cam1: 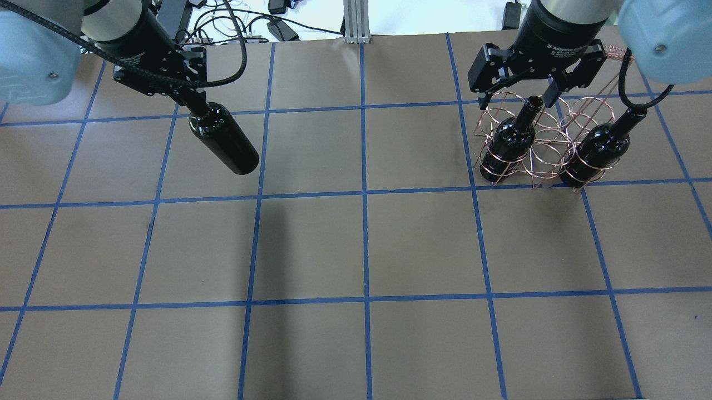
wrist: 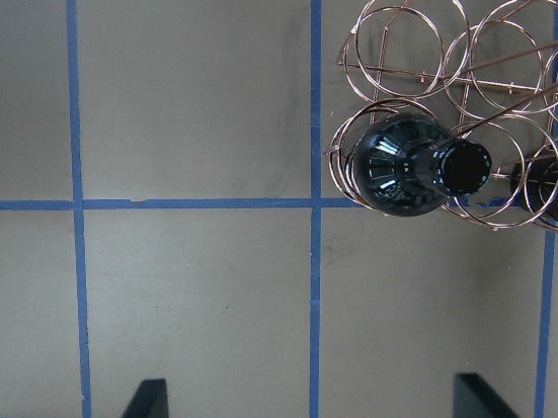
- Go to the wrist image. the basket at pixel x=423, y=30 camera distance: 46.8 cm
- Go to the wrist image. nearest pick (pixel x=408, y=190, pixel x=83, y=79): Pixel x=408, y=190
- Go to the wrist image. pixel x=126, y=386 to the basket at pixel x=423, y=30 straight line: 47.8 cm
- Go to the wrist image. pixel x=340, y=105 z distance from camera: 47.4 cm
